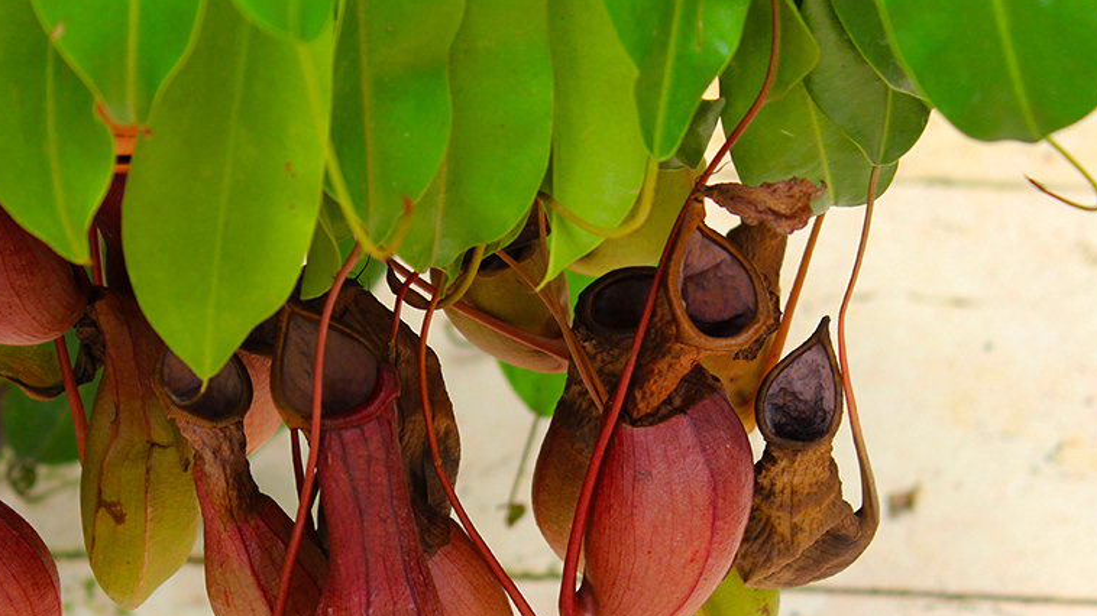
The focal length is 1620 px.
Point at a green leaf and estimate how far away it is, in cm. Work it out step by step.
Location: (227, 182)
Opposite edges: (188, 363), (262, 31)
Apparent size = √((262 − 188)² + (363 − 31)²) = 340 px
Real size ≈ 8.0 cm
Distance = focal length × real size ÷ apparent size = 1620 × 8.0 ÷ 340 = 38.1 cm
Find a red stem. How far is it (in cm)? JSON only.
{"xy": [637, 347], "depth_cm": 44.9}
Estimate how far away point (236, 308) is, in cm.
37.7
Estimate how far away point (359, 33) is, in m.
0.387
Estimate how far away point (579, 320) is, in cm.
49.2
